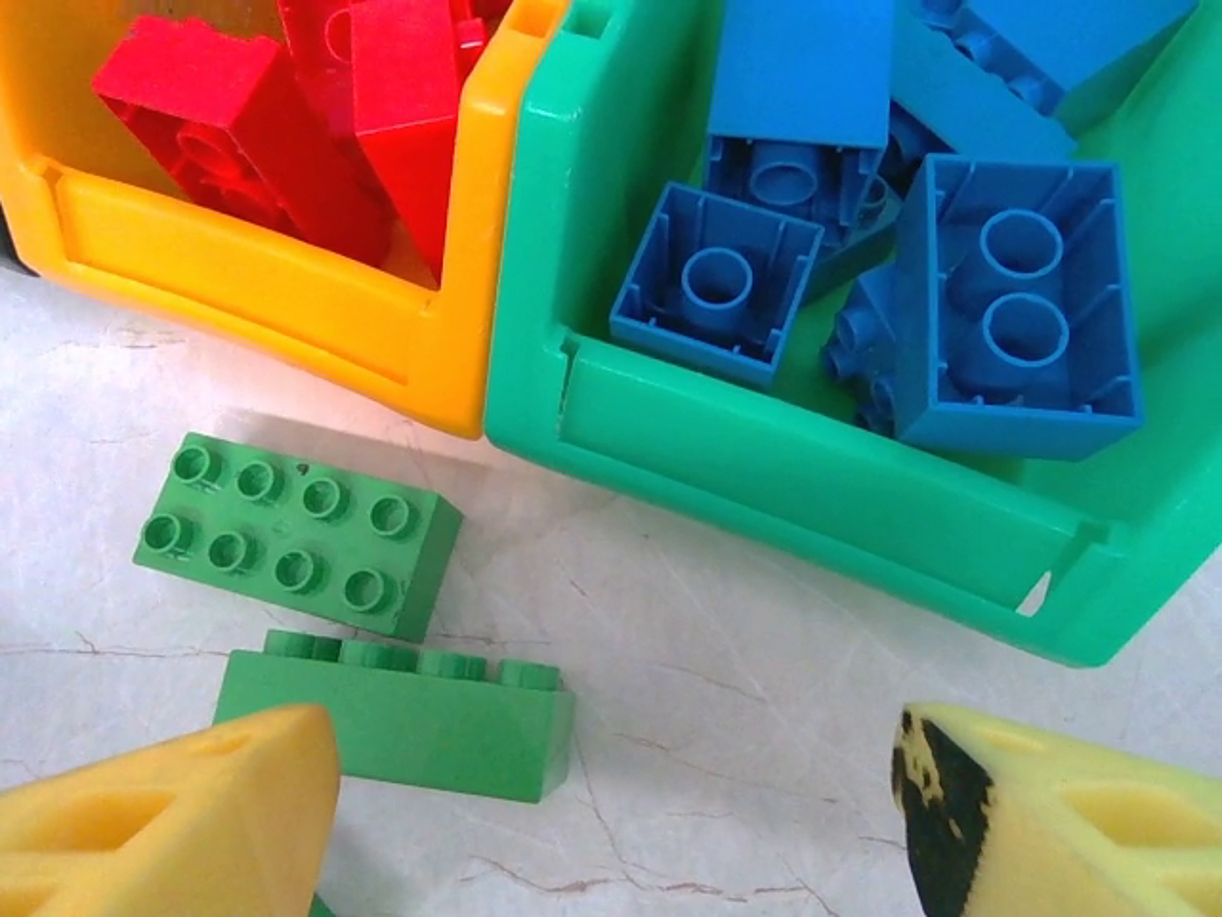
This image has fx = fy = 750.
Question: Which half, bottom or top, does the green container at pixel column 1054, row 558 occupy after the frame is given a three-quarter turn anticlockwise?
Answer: bottom

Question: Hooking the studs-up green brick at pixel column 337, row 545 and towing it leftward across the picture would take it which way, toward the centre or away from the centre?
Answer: away from the centre

